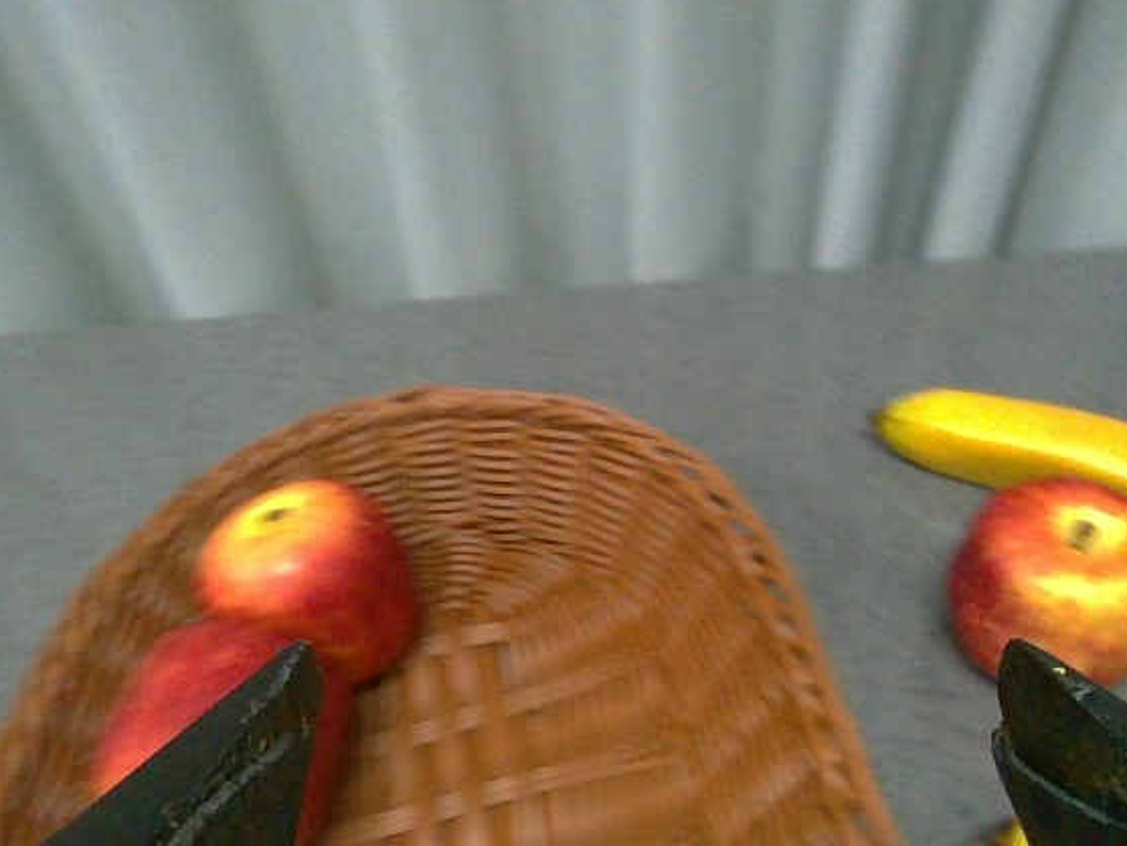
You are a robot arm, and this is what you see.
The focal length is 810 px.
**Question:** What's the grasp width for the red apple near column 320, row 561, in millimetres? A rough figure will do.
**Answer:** 74

